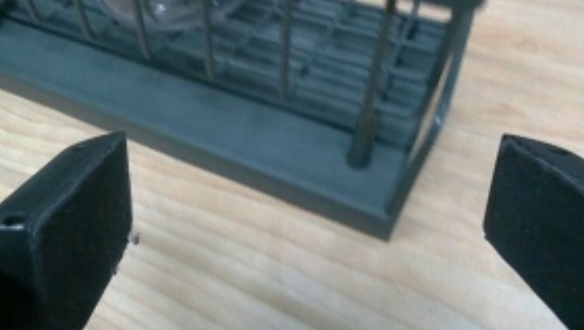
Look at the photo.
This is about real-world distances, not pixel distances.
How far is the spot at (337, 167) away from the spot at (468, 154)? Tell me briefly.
0.066 metres or so.
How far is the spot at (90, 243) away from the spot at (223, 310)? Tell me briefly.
0.084 metres or so.
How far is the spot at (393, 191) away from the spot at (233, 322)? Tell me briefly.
0.071 metres or so.
